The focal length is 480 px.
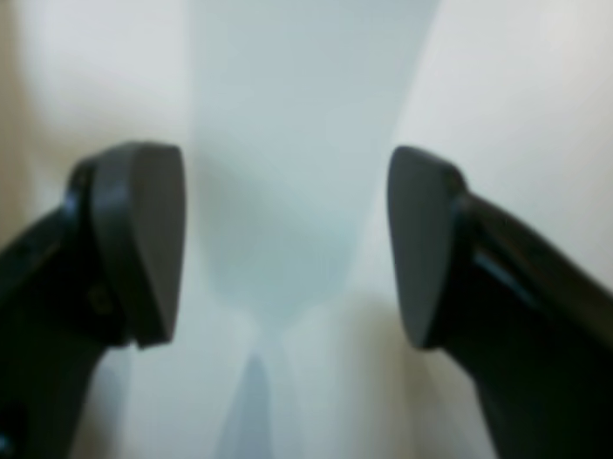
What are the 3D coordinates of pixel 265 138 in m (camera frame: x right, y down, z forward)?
(-0.018, -0.039, 0.201)

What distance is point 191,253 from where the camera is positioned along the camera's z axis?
0.189 meters

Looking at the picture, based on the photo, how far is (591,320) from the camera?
0.206 feet

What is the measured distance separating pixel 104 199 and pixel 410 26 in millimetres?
189

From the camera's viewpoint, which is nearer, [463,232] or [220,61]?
[463,232]

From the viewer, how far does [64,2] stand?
189mm

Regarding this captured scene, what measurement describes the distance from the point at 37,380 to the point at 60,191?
0.420 feet

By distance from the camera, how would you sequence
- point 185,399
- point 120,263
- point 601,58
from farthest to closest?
point 601,58 > point 185,399 > point 120,263

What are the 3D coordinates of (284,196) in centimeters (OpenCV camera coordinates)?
(-0.9, -1.4, 20.0)

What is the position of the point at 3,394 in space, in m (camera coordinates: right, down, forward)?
(-0.042, 0.023, 0.065)

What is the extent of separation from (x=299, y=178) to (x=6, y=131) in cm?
11.7

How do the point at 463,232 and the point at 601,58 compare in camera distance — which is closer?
the point at 463,232

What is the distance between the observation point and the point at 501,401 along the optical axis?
0.261ft

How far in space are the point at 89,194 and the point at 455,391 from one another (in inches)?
7.01

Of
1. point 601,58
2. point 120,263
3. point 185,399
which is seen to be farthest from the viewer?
point 601,58

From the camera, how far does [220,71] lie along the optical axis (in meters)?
0.200

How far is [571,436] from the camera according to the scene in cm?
6.6

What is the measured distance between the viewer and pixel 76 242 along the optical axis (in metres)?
0.078

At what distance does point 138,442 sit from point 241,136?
0.126m

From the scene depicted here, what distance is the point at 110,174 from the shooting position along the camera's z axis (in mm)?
78

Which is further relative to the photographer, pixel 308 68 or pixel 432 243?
pixel 308 68

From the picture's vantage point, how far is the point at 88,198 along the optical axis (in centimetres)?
7.8

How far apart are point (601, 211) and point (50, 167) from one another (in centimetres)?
24.6
